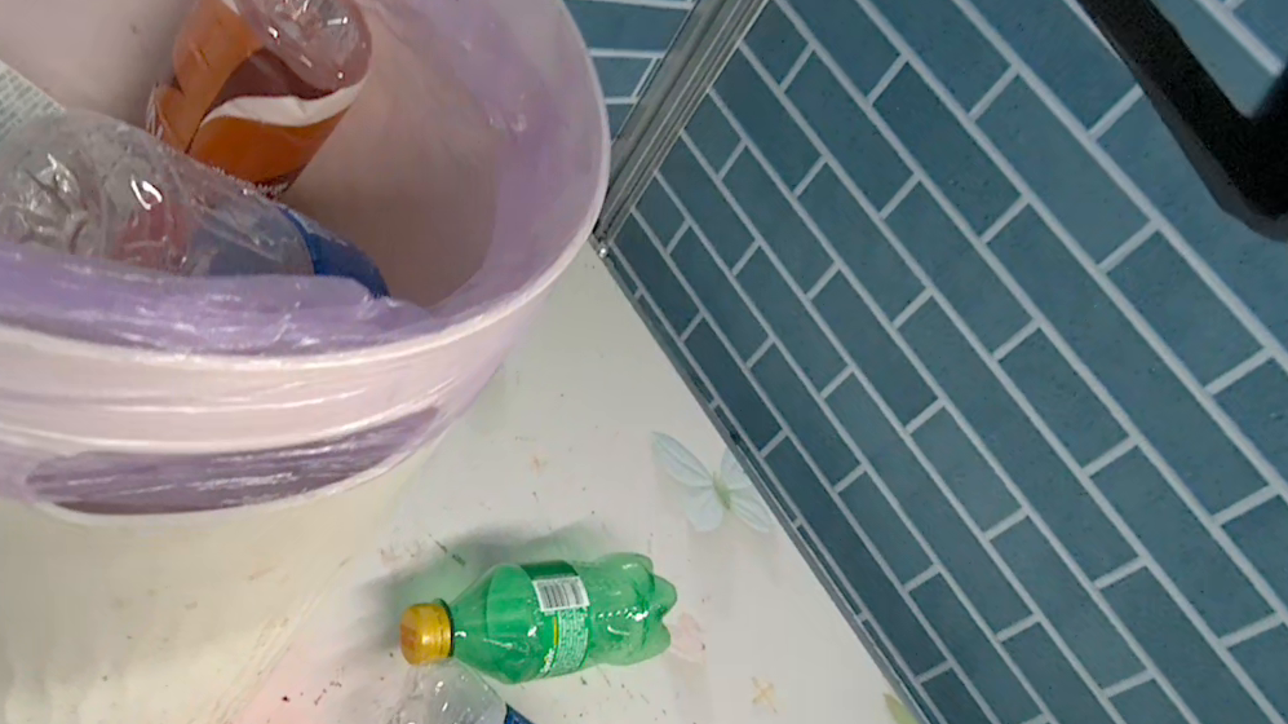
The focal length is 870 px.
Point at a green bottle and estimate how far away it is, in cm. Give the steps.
Location: (552, 617)
Opposite edges: (401, 636), (671, 607)
Span in pixels = √((671 − 401)² + (636 − 607)²) = 272 px
Actual span ≈ 15.8 cm
Distance from the camera = focal length × actual span ÷ span in pixels = 870 × 15.8 ÷ 272 = 50.5 cm
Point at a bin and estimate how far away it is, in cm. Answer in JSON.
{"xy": [18, 481], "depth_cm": 16.7}
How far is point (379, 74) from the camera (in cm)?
32.1
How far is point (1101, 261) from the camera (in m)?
0.549
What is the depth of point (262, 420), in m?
0.169
